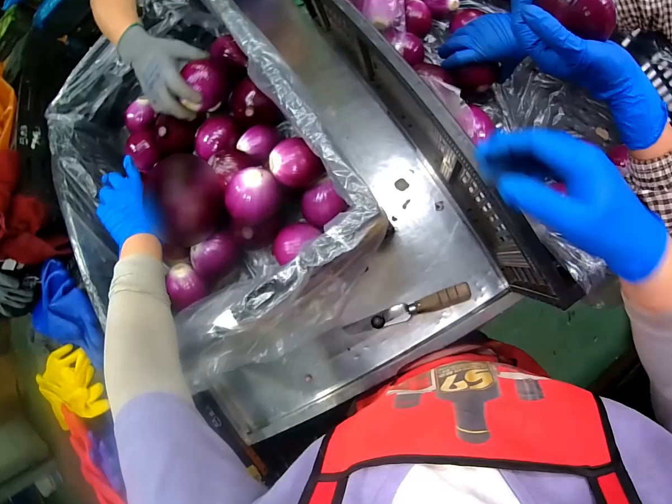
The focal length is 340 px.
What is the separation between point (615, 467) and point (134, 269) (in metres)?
0.494

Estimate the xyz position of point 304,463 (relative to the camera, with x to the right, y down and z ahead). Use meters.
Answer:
(-0.031, 0.163, 0.231)

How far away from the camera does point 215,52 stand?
0.549 metres

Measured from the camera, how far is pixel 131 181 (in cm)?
44.9

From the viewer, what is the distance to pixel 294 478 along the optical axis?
0.215m

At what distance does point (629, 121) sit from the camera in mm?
189

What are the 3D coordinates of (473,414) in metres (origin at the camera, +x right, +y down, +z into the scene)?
(0.101, 0.123, 0.223)

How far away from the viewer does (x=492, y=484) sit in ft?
0.540

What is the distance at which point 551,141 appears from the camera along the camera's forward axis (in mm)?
188

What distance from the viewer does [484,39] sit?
1.209ft

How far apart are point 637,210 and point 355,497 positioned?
0.268 meters

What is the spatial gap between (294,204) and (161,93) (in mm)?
288

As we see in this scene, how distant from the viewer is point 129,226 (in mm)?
430

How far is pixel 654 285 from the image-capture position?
0.165 metres

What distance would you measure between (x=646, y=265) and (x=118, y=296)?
1.594 ft

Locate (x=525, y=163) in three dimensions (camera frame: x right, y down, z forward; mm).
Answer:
(125, -62, 200)

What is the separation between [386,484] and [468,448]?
0.061 meters
